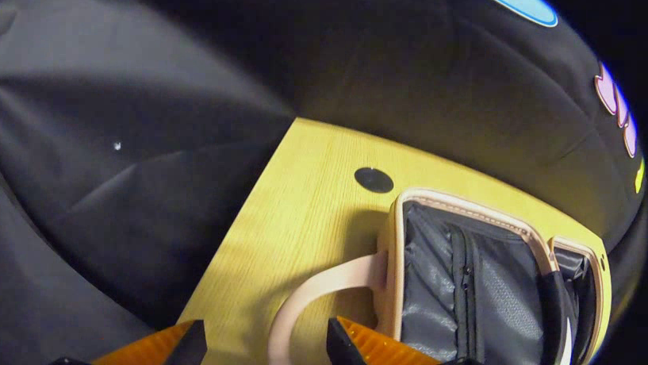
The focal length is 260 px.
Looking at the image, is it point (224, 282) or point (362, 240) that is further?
point (362, 240)

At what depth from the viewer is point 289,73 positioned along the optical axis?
0.30 metres

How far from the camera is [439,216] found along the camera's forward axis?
0.23 m

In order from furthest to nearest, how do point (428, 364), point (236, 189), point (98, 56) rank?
1. point (236, 189)
2. point (98, 56)
3. point (428, 364)

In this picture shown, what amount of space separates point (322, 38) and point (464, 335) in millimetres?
368

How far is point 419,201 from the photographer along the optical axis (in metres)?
0.24

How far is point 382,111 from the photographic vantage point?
0.33 m

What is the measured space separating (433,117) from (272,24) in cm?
24.4

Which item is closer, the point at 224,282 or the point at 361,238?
the point at 224,282

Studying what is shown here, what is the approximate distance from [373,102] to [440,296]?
266 millimetres

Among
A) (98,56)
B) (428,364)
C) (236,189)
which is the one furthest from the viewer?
(236,189)

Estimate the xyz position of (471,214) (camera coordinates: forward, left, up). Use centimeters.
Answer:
(23.8, -16.1, -3.2)

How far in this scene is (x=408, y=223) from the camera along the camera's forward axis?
0.723 ft

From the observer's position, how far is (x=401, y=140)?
36.4cm

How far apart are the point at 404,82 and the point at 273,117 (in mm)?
192

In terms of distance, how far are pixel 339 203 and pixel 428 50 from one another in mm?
242

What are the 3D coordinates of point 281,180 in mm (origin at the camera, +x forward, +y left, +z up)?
(306, 52, 3)

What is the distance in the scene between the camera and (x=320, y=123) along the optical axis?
369 millimetres

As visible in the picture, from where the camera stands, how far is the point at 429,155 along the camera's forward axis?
0.38m

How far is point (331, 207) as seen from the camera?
28.9 centimetres

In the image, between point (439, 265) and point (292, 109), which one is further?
point (292, 109)

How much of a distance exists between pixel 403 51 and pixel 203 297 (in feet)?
1.19

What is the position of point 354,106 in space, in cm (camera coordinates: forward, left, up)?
(33.2, -4.5, 11.7)
